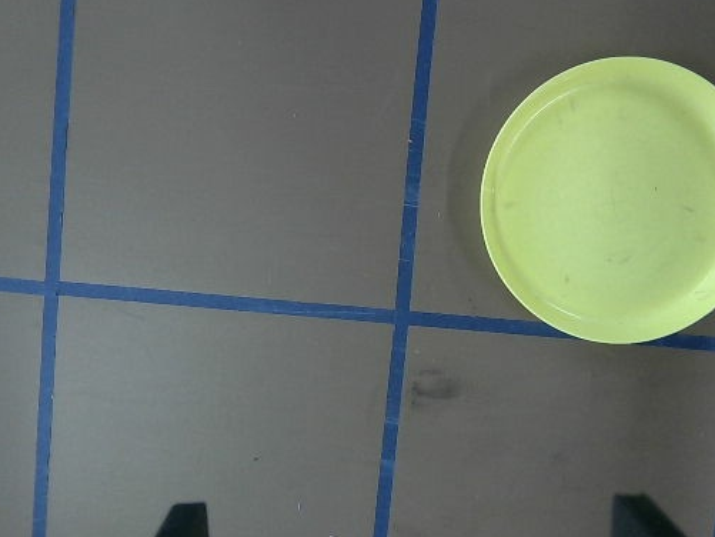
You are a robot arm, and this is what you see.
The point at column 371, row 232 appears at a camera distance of 45.1 cm.
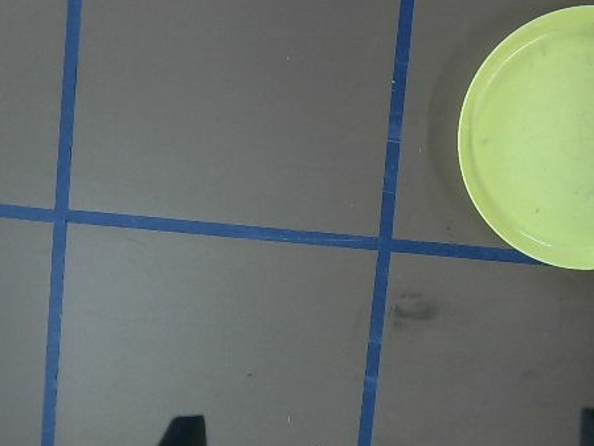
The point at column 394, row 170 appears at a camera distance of 44.7 cm.
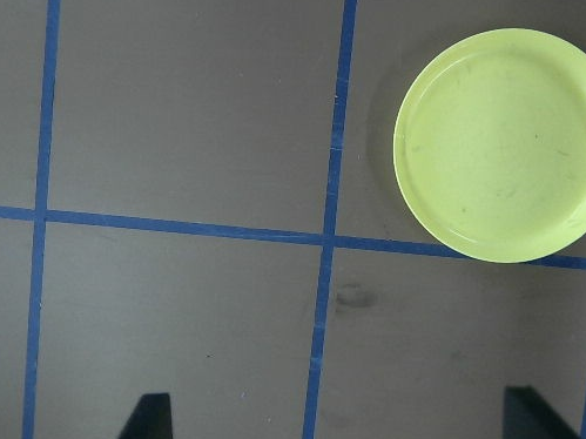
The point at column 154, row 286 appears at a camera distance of 46.5 cm.
